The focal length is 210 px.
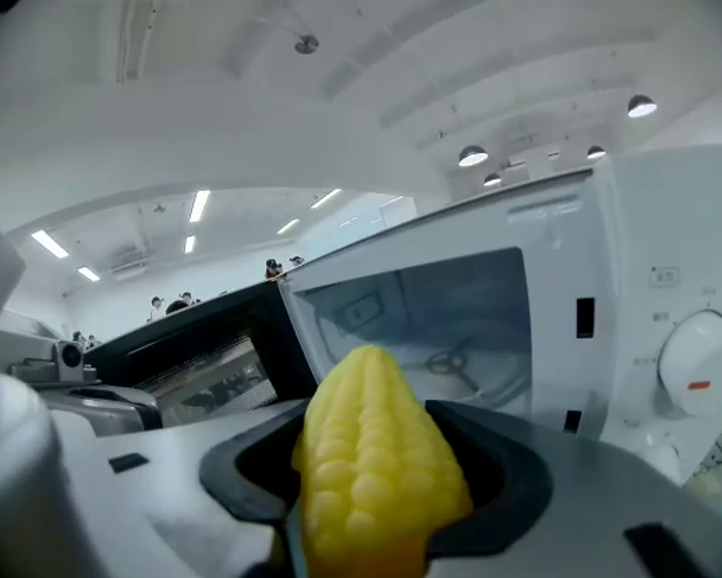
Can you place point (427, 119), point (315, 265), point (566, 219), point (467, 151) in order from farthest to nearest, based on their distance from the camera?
point (427, 119)
point (467, 151)
point (315, 265)
point (566, 219)

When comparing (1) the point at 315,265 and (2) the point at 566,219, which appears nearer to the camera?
(2) the point at 566,219

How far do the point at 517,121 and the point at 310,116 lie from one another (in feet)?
14.840

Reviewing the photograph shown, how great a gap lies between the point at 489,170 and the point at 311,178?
5.417 meters

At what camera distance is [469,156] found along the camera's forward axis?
2768 millimetres

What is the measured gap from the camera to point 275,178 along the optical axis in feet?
7.040

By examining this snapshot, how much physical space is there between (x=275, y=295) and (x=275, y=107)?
298.9 cm

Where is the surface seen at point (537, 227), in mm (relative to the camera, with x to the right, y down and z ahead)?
(81, -29, 77)

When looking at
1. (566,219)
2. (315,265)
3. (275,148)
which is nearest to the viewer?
(566,219)

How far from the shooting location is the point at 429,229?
11.8cm

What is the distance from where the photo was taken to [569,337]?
0.081m

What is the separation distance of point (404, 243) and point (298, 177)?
107.41 inches

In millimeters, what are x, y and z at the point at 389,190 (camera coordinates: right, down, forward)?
(523, -1880, 3757)

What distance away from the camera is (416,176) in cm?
446.1

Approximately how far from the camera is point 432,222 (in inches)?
4.53

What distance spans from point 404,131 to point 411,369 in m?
4.813

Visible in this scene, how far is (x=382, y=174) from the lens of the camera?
11.750 feet

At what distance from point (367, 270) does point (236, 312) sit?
19.6 centimetres

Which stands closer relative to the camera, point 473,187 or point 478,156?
point 478,156

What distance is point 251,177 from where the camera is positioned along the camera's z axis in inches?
76.56

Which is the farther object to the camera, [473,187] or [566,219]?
[473,187]

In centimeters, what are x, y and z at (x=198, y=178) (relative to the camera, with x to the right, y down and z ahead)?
(-149.4, -100.5, 156.0)

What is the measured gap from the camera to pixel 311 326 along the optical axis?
0.306 metres
